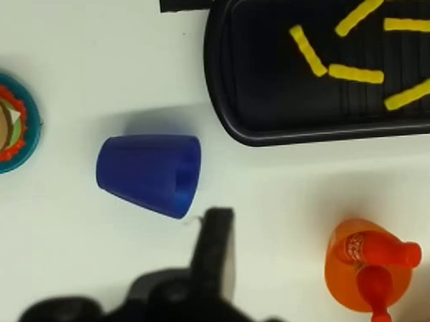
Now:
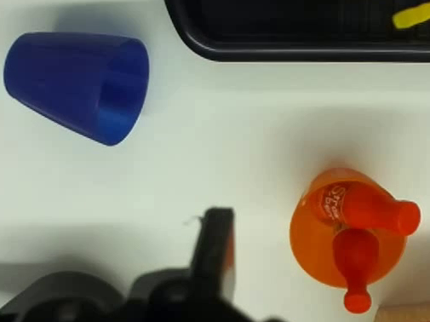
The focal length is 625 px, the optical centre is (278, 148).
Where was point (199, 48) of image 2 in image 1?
[241, 137]
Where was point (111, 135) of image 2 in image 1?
[180, 211]
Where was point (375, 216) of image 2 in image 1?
[388, 255]
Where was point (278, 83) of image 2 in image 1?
[301, 158]
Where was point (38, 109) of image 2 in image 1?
[124, 196]
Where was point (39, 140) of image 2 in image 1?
[117, 217]
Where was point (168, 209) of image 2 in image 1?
hidden
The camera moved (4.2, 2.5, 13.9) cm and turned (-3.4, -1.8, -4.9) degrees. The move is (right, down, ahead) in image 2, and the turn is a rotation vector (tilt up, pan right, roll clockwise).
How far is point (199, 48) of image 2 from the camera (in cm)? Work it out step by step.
In image 1: (241, 137)
Lens distortion: small
Corrected for the turn = (241, 137) rotated by (3.4, 1.8, 4.9) degrees = (263, 98)
Parallax in x = 263 − 199 = 64 px
Pixels from centre = 263 − 278 = -15 px
Depth = (focal length × move right − pixels from centre × move ahead) / parallax = (625 × 4.2 − (-15) × 13.9) / 64 = (2625 − (-208.5)) / 64 = 2833.5 / 64 = 44.3 cm
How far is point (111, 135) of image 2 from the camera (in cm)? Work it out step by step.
In image 1: (180, 211)
Lens distortion: small
Corrected for the turn = (180, 211) rotated by (3.4, 1.8, 4.9) degrees = (197, 166)
Parallax in x = 197 − 111 = 86 px
Pixels from centre = 197 − 278 = -81 px
Depth = (focal length × move right − pixels from centre × move ahead) / parallax = (625 × 4.2 − (-81) × 13.9) / 86 = (2625 − (-1125.9)) / 86 = 3750.9 / 86 = 43.6 cm
